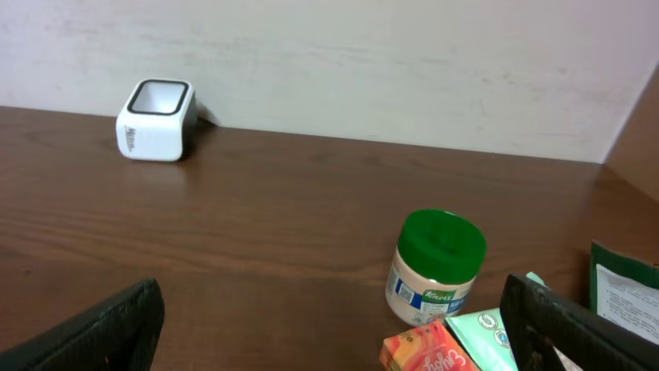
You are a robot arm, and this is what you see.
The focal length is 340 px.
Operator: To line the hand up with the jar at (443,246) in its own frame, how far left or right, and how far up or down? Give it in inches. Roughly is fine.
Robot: 3 in to the right; 3 in down
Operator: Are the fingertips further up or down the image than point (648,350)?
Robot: Up
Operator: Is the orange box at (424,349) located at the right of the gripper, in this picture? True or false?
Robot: True
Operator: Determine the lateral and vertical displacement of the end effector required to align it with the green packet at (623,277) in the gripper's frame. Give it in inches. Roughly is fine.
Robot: 12 in to the right; 6 in down
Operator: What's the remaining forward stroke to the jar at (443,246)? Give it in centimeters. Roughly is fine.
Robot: About 14 cm
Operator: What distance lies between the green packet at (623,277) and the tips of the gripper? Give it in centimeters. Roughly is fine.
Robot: About 39 cm
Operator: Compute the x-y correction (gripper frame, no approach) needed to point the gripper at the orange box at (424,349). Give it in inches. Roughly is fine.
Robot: 3 in to the right; 5 in down
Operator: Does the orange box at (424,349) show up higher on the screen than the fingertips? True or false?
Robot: False
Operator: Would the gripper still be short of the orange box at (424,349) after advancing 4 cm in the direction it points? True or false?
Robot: True
